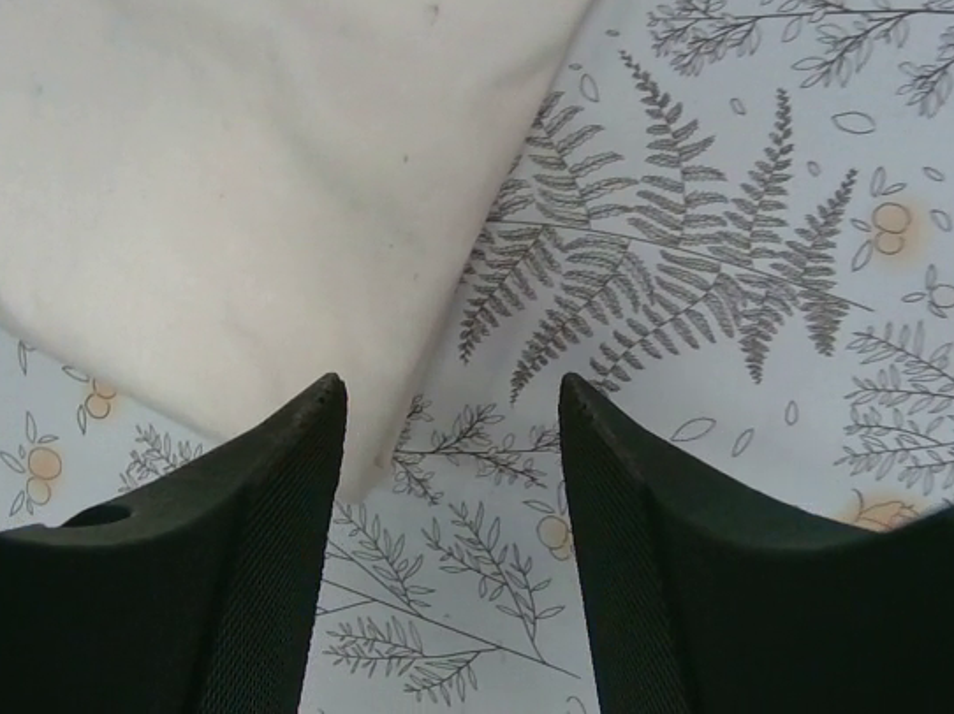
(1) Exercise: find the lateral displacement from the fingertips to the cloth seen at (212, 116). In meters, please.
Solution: left: 0.070
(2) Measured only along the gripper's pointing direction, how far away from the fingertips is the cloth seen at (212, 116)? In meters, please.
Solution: 0.087
